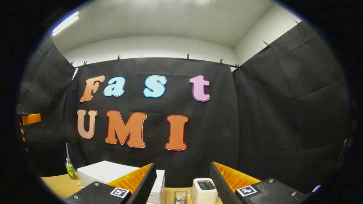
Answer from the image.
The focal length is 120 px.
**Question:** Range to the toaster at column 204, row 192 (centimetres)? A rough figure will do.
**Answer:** 34 centimetres.

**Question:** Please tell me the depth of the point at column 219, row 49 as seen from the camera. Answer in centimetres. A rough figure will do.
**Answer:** 186 centimetres.

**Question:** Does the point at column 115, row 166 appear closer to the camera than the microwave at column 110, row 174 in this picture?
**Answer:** No.

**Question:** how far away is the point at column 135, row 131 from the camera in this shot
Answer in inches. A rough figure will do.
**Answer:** 27 inches.

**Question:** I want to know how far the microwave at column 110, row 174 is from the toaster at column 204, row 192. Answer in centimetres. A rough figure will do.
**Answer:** 44 centimetres.

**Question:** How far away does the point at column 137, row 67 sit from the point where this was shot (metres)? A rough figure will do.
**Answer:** 0.91 metres.

